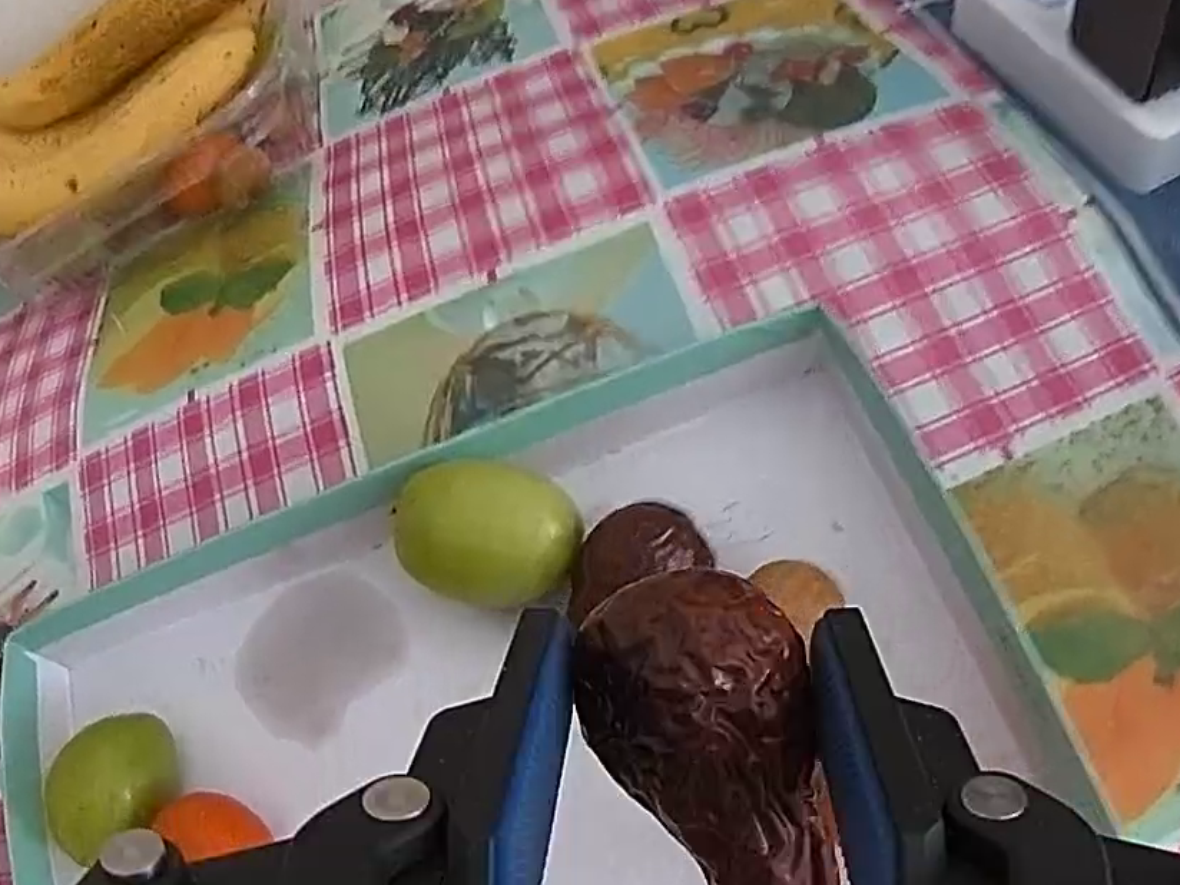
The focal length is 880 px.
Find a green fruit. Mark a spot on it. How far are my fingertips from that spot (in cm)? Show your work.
Where the fingertips would meet: at (690, 651), depth ≈ 12.9 cm
Green fruit: at (483, 533), depth ≈ 21.4 cm
Forward = object depth − fingertip depth = 21.4 − 12.9 = 8.5 cm
Right of the fingertips ≈ -5.1 cm
Down from the fingertips ≈ -0.6 cm
Total distance = √(forward² + right² + down²) = √(8.5² + (-5.1)² + (-0.6)²) = 9.9 cm
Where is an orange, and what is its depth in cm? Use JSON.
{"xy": [204, 824], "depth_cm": 18.6}
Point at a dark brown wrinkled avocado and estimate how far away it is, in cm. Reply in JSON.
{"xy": [689, 668], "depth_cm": 10.6}
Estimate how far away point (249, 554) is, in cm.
24.0
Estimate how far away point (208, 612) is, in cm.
25.0
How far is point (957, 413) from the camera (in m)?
0.248
